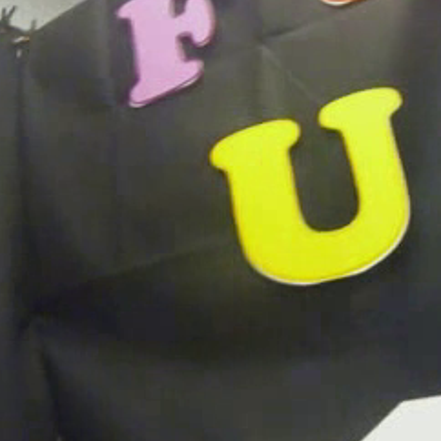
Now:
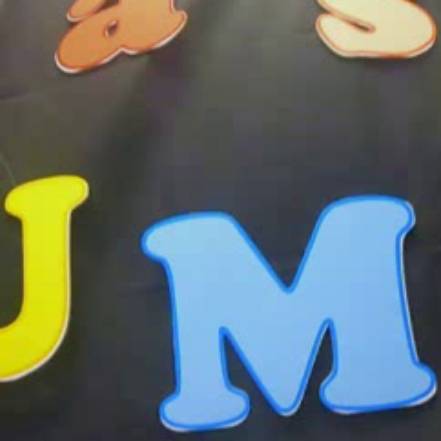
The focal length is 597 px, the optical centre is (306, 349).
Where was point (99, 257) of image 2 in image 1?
[418, 157]
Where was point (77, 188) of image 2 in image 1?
[390, 97]
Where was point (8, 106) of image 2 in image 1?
[286, 41]
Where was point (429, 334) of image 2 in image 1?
out of view
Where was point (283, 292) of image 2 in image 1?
out of view
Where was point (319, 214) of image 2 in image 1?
out of view
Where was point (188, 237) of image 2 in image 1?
out of view
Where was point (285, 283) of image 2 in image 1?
out of view
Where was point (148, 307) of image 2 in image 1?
out of view
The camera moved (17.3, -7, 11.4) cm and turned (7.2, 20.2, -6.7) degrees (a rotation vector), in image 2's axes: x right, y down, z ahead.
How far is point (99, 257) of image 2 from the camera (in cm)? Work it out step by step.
Match in image 1: (418, 157)
Lens distortion: too large to triangulate
Estimated depth ≈ 71.1 cm
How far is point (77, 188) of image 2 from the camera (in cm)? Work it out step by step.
Match in image 1: (390, 97)
Lens distortion: too large to triangulate
Estimated depth ≈ 72.6 cm
